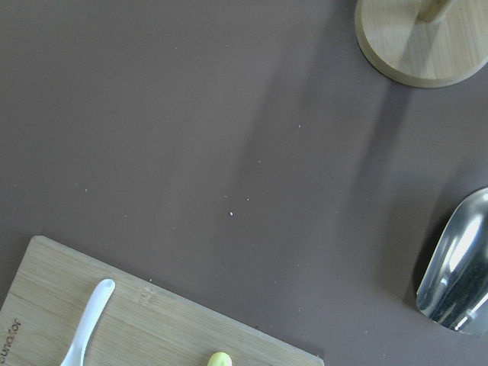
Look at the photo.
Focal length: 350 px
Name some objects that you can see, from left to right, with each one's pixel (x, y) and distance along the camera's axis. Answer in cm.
1. white spoon: [97, 300], 34.7 cm
2. wooden cutting board: [142, 323], 35.4 cm
3. round wooden stand: [427, 43], 36.3 cm
4. metal scoop: [453, 290], 32.5 cm

